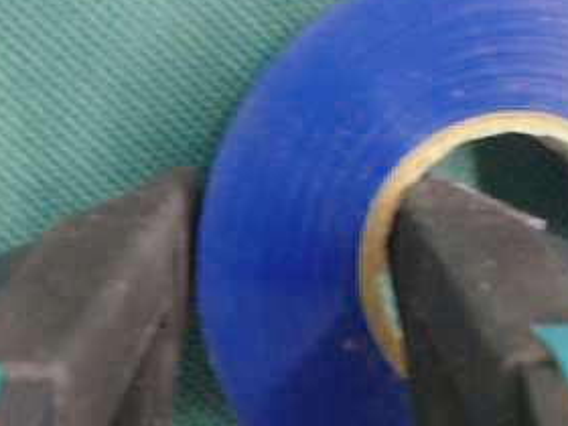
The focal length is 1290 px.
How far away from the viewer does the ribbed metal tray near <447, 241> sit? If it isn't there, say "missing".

missing

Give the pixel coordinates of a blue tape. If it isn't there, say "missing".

<532, 35>

